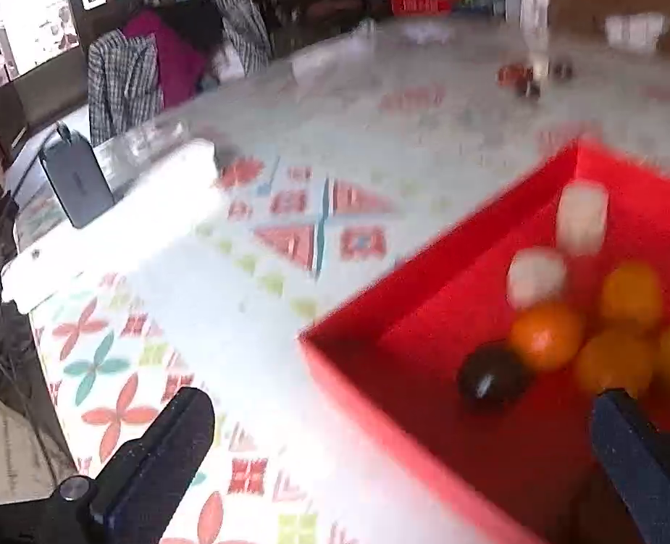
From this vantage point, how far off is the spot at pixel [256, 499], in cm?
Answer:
16.9 cm
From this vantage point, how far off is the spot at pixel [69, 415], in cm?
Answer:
21.8 cm
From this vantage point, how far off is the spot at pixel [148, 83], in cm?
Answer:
86.5 cm
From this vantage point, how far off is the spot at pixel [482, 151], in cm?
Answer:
34.1 cm
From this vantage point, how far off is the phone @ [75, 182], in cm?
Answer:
29.5 cm
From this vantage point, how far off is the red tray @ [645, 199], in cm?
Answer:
23.8 cm
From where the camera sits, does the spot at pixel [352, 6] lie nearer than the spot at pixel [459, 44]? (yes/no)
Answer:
no
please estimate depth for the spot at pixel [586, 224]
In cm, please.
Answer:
21.8 cm
